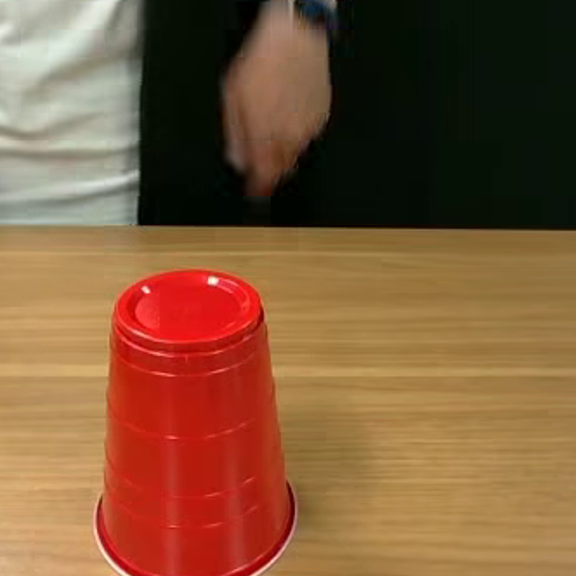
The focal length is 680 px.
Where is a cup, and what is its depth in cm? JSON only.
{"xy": [195, 517], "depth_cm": 27.8}
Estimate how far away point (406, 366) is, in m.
0.439
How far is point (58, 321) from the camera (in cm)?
48.5
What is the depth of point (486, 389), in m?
0.418
